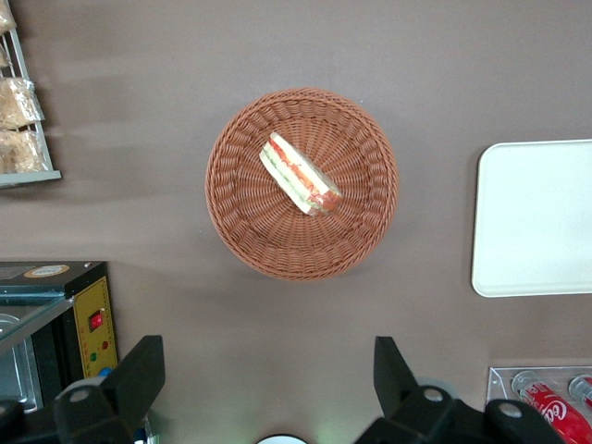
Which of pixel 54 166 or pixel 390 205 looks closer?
pixel 390 205

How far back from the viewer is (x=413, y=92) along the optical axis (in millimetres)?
565

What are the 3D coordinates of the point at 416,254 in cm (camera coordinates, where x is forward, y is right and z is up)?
(62.2, 20.5, -4.9)

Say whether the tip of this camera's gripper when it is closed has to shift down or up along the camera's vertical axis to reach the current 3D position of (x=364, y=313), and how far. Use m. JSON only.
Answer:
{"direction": "down", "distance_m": 0.103}

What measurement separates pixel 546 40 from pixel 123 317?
2.749 feet

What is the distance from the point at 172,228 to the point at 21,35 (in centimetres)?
36.8

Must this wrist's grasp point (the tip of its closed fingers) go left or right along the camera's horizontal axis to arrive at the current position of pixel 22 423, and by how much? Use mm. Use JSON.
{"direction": "left", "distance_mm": 64}

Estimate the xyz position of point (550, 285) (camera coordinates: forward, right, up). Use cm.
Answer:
(62.9, 44.6, -10.3)

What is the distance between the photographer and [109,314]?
62.5cm

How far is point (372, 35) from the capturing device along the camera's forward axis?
0.548 metres

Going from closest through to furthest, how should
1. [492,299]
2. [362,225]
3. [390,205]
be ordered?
[390,205]
[362,225]
[492,299]

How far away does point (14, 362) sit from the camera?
0.517 meters

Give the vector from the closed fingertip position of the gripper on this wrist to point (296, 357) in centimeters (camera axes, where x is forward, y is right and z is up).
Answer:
(50.2, 0.8, -19.0)

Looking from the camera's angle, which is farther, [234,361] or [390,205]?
[234,361]

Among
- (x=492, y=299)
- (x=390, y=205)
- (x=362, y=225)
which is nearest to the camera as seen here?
(x=390, y=205)

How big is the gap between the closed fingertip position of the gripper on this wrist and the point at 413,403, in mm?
77

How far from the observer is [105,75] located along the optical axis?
563mm

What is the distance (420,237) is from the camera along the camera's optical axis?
2.017 feet

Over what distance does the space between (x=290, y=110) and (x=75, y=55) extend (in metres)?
0.350

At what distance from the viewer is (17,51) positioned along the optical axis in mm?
543

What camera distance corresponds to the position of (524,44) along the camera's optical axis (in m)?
0.549

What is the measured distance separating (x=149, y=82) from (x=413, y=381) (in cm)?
59.5

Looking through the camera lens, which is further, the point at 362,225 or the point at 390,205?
the point at 362,225

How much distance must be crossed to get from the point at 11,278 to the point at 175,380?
1.061 feet

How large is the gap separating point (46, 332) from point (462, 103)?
712mm

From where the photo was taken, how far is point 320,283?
634 millimetres

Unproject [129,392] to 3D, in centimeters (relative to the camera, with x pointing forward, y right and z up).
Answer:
(11.7, -5.6, -5.5)
